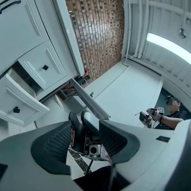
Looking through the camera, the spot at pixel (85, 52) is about 99 cm away.
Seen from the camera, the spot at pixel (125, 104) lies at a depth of 154 cm.
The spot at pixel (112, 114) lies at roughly 145 cm from the camera.
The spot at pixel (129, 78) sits 184 cm from the camera.
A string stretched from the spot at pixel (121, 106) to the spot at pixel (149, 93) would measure 85 cm.
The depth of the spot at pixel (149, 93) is 159 cm.
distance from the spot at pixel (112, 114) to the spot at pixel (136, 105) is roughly 63 cm
